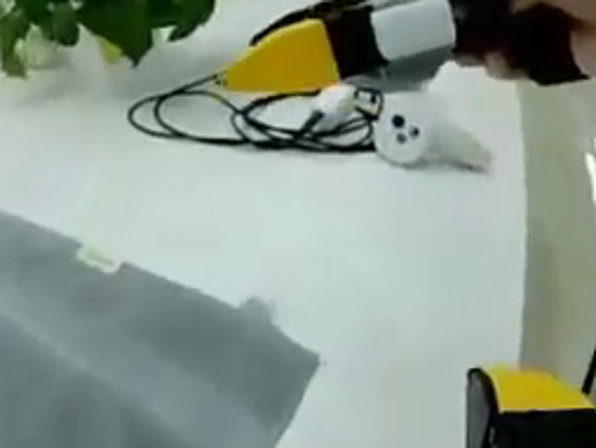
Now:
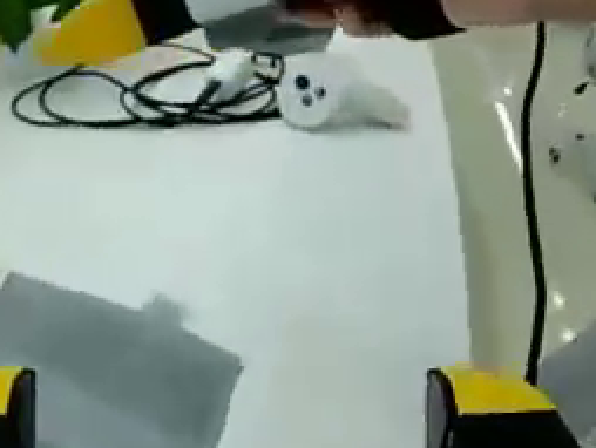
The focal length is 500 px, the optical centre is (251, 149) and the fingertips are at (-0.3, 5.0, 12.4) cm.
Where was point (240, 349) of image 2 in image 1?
[320, 349]
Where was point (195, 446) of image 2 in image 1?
[270, 426]
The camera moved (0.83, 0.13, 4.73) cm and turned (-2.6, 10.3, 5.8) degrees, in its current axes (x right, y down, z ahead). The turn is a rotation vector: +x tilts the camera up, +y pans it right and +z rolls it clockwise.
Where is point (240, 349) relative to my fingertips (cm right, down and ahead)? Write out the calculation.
Same point in image 1: (320, 349)
Lens distortion: too large to triangulate
Estimated depth ≈ 26.4 cm
Right of the camera ≈ -0.6 cm
Down from the camera ≈ 11.2 cm
Offset = (right, down, depth) − fingertips = (-0.6, 11.2, 26.4) − (-0.3, 5.0, 12.4) = (-0.3, 6.2, 14.0) cm
Between the fingers? no
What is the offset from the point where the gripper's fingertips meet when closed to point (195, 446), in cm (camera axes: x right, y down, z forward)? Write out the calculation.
Same point in image 1: (270, 426)
Lens distortion: too large to triangulate
Estimated depth ≈ 20.7 cm
Right of the camera ≈ -2.7 cm
Down from the camera ≈ 14.2 cm
Offset = (right, down, depth) − fingertips = (-2.7, 14.2, 20.7) − (-0.3, 5.0, 12.4) = (-2.4, 9.2, 8.3) cm
Between the fingers? no
